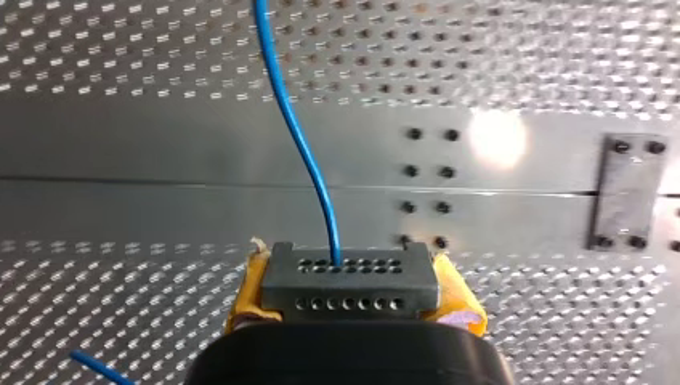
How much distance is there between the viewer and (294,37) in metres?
0.370

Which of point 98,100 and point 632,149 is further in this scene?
point 632,149

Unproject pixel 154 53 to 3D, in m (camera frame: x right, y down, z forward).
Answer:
(-0.143, -0.116, 0.369)

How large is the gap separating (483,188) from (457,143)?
0.145 ft

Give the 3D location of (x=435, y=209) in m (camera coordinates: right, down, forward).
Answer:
(0.078, 0.003, 0.404)

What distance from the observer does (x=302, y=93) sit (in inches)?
14.95

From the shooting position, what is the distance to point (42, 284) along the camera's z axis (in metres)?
0.402

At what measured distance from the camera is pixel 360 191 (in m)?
0.399

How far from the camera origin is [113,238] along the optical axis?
397mm

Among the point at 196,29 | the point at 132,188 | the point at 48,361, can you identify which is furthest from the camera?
the point at 48,361

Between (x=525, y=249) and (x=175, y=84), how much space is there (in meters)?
0.317

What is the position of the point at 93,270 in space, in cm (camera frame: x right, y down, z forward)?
(-20.6, 5.3, 40.2)

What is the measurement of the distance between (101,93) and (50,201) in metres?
0.097

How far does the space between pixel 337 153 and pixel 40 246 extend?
25.4 cm

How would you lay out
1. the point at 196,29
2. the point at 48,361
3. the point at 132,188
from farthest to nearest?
the point at 48,361 → the point at 132,188 → the point at 196,29

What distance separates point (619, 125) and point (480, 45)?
0.442ft

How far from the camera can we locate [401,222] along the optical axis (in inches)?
15.97

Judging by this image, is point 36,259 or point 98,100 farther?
point 36,259

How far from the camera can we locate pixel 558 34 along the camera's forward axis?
0.379m

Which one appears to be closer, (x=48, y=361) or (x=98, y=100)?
(x=98, y=100)

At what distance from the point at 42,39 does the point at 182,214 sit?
16.5 cm

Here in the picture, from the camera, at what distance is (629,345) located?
17.38 inches

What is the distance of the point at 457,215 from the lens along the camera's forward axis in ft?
1.335
